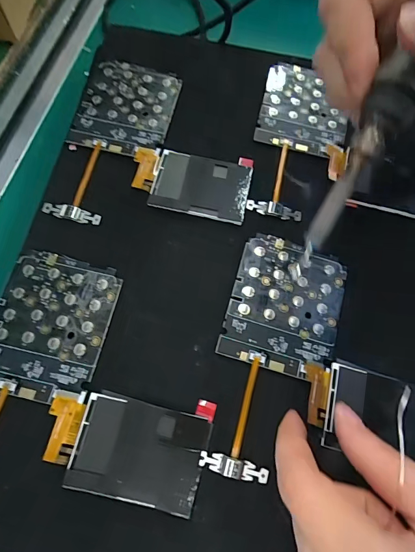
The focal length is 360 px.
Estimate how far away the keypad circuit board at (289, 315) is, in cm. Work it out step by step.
Endpoints: (299, 246), (264, 368)
True span ≈ 7.3 cm
Span in pixels = √((299 - 264)² + (368 - 246)²) = 127 px
Depth = focal length · true span / span in pixels = 360 · 7.3 / 127 = 20.7 cm
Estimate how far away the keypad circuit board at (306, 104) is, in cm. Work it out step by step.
Endpoints: (261, 102), (347, 123)
True span ≈ 6.3 cm
Span in pixels = √((347 - 261)² + (123 - 102)²) = 89 px
Depth = focal length · true span / span in pixels = 360 · 6.3 / 89 = 25.5 cm
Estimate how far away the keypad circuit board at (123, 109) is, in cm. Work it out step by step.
Endpoints: (138, 65), (111, 152)
True span ≈ 6.3 cm
Span in pixels = √((138 - 111)² + (152 - 65)²) = 91 px
Depth = focal length · true span / span in pixels = 360 · 6.3 / 91 = 24.9 cm
